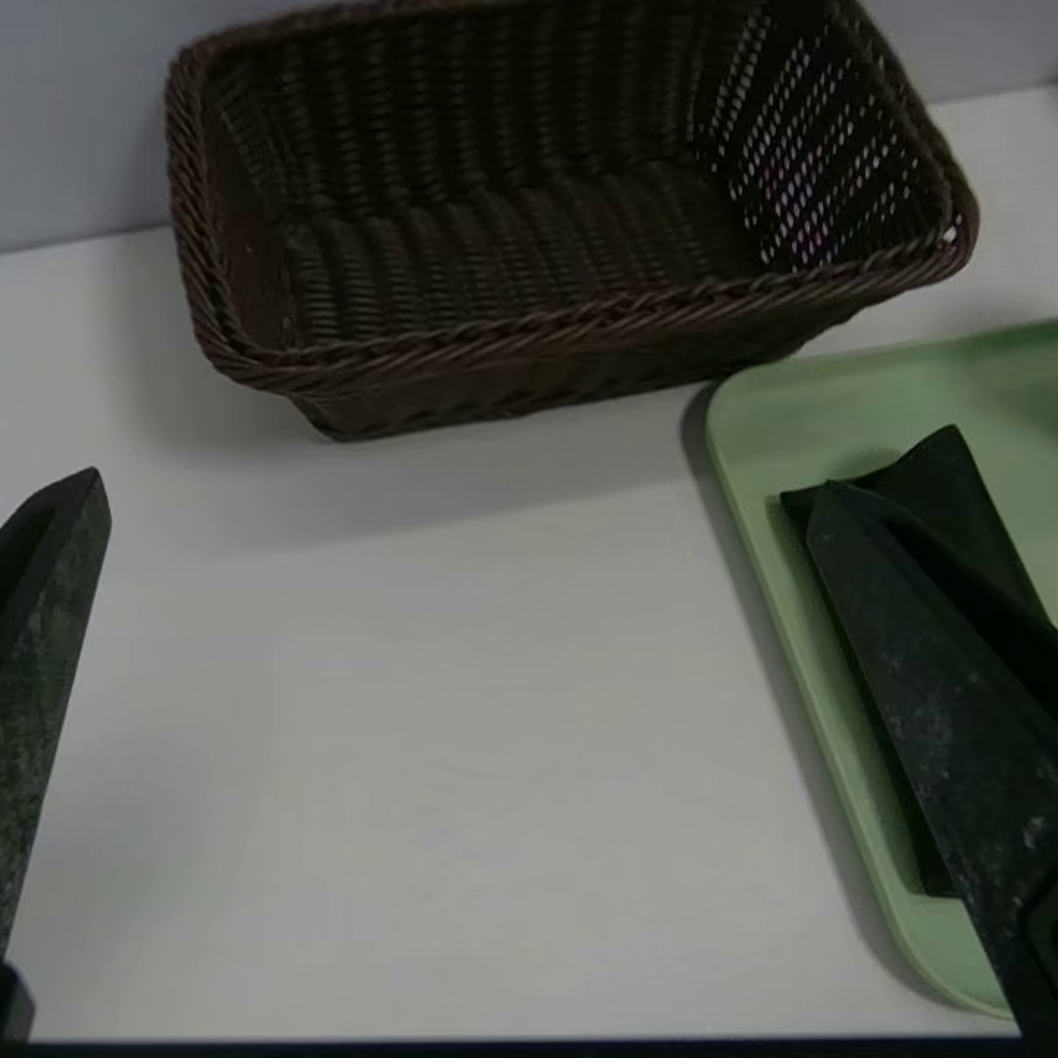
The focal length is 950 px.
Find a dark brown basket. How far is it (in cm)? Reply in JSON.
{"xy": [537, 203], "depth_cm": 48.9}
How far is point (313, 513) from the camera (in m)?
0.423
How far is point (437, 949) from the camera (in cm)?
33.2
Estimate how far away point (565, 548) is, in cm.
40.5
